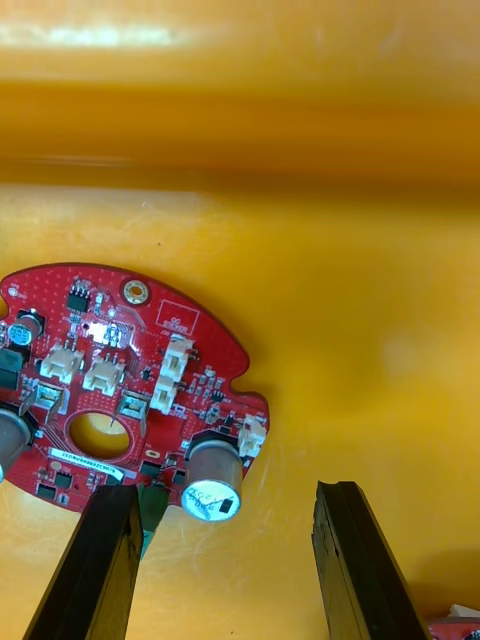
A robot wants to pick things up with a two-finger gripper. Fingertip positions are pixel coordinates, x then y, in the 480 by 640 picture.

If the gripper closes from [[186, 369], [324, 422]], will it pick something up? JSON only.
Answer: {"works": false, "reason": "misses"}

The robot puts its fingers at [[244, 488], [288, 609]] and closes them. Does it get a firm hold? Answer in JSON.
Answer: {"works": false, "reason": "finger_hits_object"}

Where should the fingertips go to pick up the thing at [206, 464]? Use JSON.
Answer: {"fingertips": [[186, 393], [243, 536]]}

